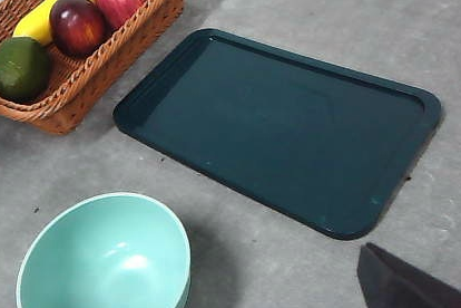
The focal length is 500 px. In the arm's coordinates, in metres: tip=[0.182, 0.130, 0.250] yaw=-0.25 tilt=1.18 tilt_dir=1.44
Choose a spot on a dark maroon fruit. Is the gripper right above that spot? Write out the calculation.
Dark maroon fruit: pixel (78, 25)
Spot straight below the gripper: below the picture
Offset right in the picture ~ -0.145 m
Offset up in the picture ~ 0.394 m
Picture right, in the arm's axes = (cos(yaw), sin(yaw)) = (cos(-0.25), sin(-0.25)) = (0.969, -0.247)
Picture up, in the arm's axes = (-sin(yaw), cos(yaw)) = (0.247, 0.969)
Move = offset right * picture right + offset up * picture up = -0.145 * (0.969, -0.247) + 0.394 * (0.247, 0.969) = (-0.043, 0.418) m
Target = tip + move = (0.182, 0.130) + (-0.043, 0.418) = (0.139, 0.548) m
Length of the move = sqrt((-0.043)**2 + 0.418**2) = 0.420 m
Lined up (within 0.02 m)? 0.420 >= 0.02, so no
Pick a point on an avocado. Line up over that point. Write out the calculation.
Avocado: pixel (21, 67)
Spot straight below the gripper: below the picture
Offset right in the picture ~ -0.202 m
Offset up in the picture ~ 0.347 m
Picture right, in the arm's axes = (cos(yaw), sin(yaw)) = (cos(-0.25), sin(-0.25)) = (0.969, -0.247)
Picture up, in the arm's axes = (-sin(yaw), cos(yaw)) = (0.247, 0.969)
Move = offset right * picture right + offset up * picture up = -0.202 * (0.969, -0.247) + 0.347 * (0.247, 0.969) = (-0.110, 0.386) m
Target = tip + move = (0.182, 0.130) + (-0.110, 0.386) = (0.072, 0.516) m
Length of the move = sqrt((-0.110)**2 + 0.386**2) = 0.401 m
Lined up already (within 0.02 m)? 0.401 >= 0.02, so no
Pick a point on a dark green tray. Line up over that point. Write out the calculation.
Dark green tray: pixel (282, 125)
Spot straight below the gripper: below the picture
Offset right in the picture ~ 0.041 m
Offset up in the picture ~ 0.263 m
Picture right, in the arm's axes = (cos(yaw), sin(yaw)) = (cos(-0.25), sin(-0.25)) = (0.969, -0.247)
Picture up, in the arm's axes = (-sin(yaw), cos(yaw)) = (0.247, 0.969)
Move = offset right * picture right + offset up * picture up = 0.041 * (0.969, -0.247) + 0.263 * (0.247, 0.969) = (0.105, 0.245) m
Target = tip + move = (0.182, 0.130) + (0.105, 0.245) = (0.287, 0.375) m
Length of the move = sqrt(0.105**2 + 0.245**2) = 0.267 m
Lined up already (within 0.02 m)? 0.267 >= 0.02, so no
